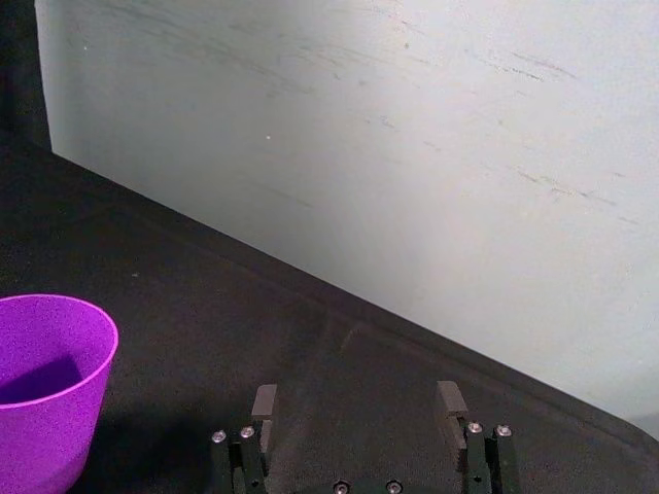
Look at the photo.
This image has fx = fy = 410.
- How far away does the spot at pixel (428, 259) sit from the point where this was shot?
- 70.2 centimeters
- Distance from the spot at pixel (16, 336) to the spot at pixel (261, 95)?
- 58.5 centimeters
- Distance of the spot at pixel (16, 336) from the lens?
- 19.2 centimeters
